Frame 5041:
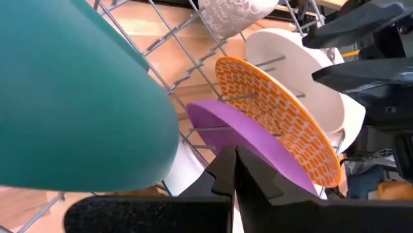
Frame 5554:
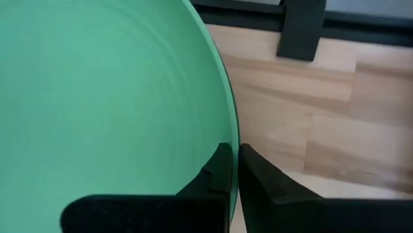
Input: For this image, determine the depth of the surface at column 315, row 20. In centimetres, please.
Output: 13.9
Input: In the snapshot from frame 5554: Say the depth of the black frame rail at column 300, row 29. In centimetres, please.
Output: 14.0
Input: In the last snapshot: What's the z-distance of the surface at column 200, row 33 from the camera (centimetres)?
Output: 10.3
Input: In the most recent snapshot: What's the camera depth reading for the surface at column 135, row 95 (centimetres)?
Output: 13.6
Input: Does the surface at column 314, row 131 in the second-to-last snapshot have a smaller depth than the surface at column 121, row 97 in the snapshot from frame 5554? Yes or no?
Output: No
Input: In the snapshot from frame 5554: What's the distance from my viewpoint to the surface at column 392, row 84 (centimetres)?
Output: 14.0
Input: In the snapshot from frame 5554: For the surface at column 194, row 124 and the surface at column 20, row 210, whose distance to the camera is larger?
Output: surface at column 20, row 210
